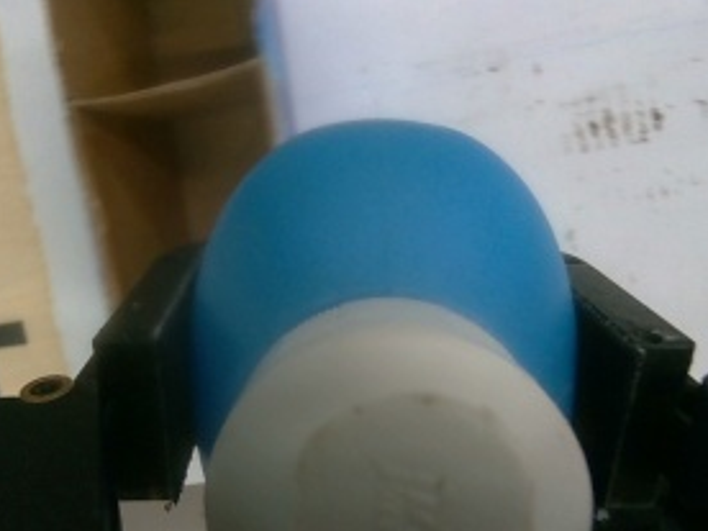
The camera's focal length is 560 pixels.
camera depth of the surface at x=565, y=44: 42 cm
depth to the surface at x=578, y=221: 44 cm
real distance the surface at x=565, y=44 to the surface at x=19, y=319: 49 cm
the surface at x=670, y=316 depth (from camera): 45 cm
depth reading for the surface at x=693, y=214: 44 cm
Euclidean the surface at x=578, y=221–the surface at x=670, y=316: 11 cm
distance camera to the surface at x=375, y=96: 42 cm
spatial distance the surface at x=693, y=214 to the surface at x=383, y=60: 26 cm
